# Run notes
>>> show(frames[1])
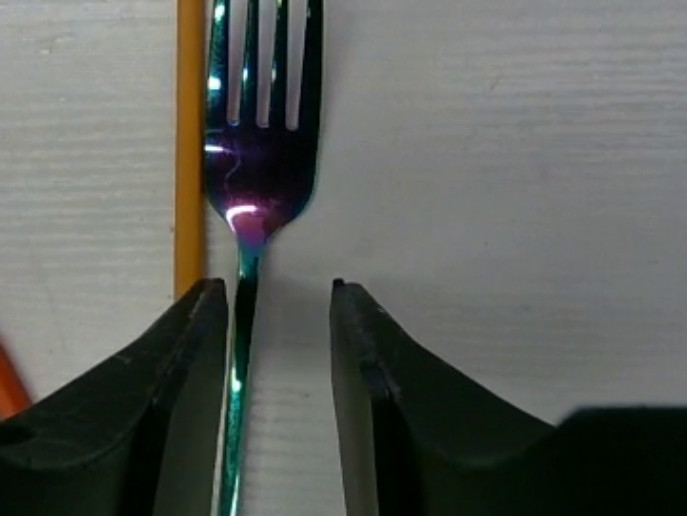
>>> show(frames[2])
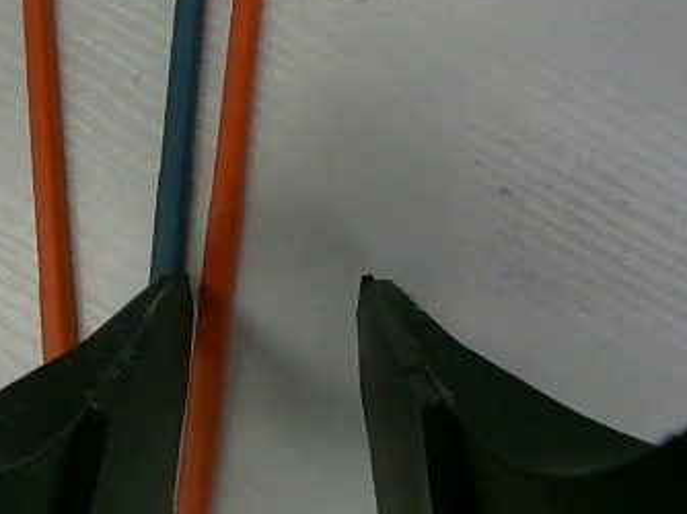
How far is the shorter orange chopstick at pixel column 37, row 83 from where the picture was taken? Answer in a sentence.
As far as I can tell, the shorter orange chopstick at pixel column 37, row 83 is 0.150 meters from the camera.

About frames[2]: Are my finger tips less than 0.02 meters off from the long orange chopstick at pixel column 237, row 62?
No

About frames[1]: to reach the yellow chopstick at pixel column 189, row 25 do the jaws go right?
No

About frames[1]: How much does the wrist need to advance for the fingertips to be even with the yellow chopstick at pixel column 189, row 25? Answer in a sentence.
The remaining forward travel before the fingers are even with the yellow chopstick at pixel column 189, row 25 is 0.042 meters.

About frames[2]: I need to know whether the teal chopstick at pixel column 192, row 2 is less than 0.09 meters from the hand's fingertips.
Yes

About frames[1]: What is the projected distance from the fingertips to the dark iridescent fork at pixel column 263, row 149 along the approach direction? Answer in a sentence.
Projected onto the approach axis, the distance from the fingertips to the dark iridescent fork at pixel column 263, row 149 comes to 0.025 meters.

